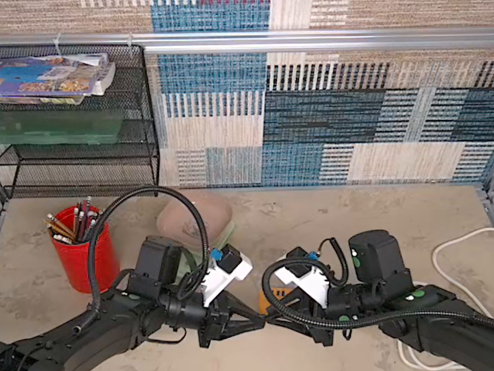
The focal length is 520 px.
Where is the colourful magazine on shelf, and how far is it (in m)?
(67, 79), 0.830 m
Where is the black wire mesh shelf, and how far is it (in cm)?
(106, 142), 95.1 cm
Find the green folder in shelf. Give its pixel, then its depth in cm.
(5, 127), 100.8 cm
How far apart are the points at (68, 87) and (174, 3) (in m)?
0.260
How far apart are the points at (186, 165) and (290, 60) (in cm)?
34.7
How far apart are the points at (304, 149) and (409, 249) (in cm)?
32.3
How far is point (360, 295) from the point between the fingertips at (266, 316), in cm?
15.4
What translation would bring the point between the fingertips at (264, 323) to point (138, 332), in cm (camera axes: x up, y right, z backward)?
1.0, -17.4, 14.1
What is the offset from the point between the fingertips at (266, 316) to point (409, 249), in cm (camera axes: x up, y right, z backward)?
10.1, 33.2, -30.2
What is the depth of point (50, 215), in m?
0.954
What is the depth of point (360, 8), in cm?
93.7
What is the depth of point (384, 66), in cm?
103.8
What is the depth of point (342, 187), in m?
1.262
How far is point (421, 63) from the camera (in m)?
1.026
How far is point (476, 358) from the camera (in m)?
0.571
